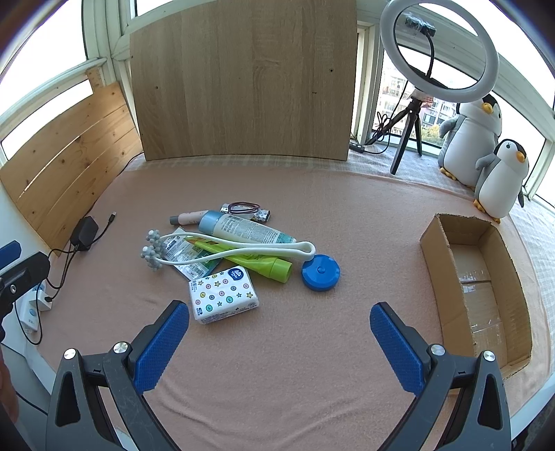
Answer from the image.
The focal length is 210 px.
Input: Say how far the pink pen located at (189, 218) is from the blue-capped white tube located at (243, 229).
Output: 106 mm.
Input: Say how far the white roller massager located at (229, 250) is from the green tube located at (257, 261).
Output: 38 mm.
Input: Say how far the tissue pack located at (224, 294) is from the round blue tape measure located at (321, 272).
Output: 122 mm.
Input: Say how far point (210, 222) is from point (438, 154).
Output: 656 mm.
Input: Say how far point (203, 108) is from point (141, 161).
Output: 272 mm.
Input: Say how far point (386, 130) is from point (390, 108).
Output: 64 mm.
